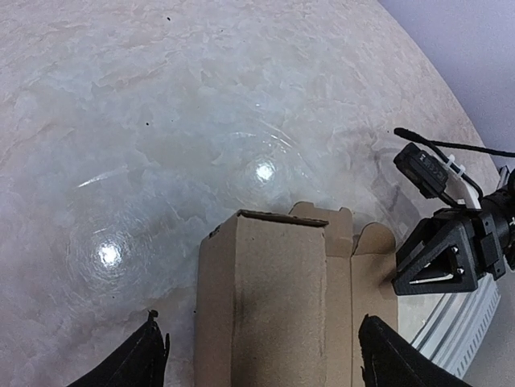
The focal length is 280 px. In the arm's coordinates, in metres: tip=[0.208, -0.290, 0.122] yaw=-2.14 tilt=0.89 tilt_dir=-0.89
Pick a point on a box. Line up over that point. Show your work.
Box: pixel (286, 294)
Going straight down, the gripper lands at: (237, 328)
Gap right in the picture ≈ 0.024 m
Gap up in the picture ≈ 0.015 m
Picture right, in the arm's axes = (cos(yaw), sin(yaw)) = (cos(-2.14), sin(-2.14)) = (-0.539, -0.842)
Picture up, in the arm's axes = (-sin(yaw), cos(yaw)) = (0.842, -0.539)
Move = gap right * picture right + gap up * picture up = 0.024 * (-0.539, -0.842) + 0.015 * (0.842, -0.539) = (0.000, -0.028) m
New position = tip + move = (0.208, -0.290) + (0.000, -0.028) = (0.208, -0.318) m
Distance to move = sqrt(0.000^2 + (-0.028)^2) = 0.028 m
Lined up before the move (within 0.02 m)? 0.028 >= 0.02, so no
